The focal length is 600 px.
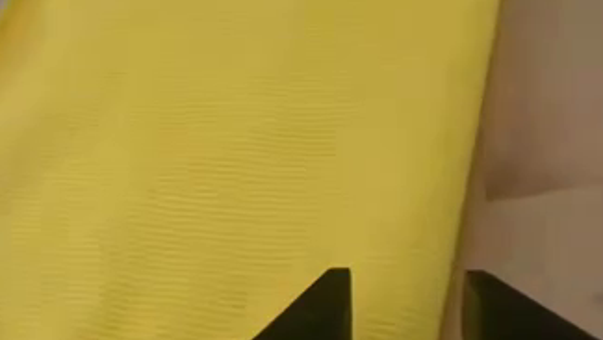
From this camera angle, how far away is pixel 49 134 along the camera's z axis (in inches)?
8.19

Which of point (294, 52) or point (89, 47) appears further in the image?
point (89, 47)

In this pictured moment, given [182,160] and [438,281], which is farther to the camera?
[182,160]

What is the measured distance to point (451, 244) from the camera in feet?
0.446

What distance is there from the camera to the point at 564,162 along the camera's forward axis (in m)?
0.141

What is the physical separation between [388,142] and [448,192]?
0.90 inches

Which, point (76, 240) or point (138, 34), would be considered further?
point (138, 34)

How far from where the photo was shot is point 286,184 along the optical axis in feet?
0.539

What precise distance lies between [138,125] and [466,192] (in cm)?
10.6

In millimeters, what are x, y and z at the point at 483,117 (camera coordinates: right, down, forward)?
(49, -14, 157)

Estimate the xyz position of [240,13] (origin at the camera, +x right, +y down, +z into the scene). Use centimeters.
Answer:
(-1.9, -5.1, 20.5)

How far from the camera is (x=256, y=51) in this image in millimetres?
193

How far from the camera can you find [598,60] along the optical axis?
0.501 feet

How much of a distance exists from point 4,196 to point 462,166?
0.144m

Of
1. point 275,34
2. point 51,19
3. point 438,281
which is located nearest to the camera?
point 438,281

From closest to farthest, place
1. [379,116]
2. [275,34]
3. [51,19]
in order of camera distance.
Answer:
[379,116], [275,34], [51,19]

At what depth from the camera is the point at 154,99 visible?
0.199 m

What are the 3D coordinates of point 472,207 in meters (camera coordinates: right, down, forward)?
(0.042, 0.009, 0.146)

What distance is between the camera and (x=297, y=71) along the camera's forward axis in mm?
183

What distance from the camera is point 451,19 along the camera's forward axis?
0.560ft

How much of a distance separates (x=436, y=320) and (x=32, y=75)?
172 mm

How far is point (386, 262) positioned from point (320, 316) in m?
0.059
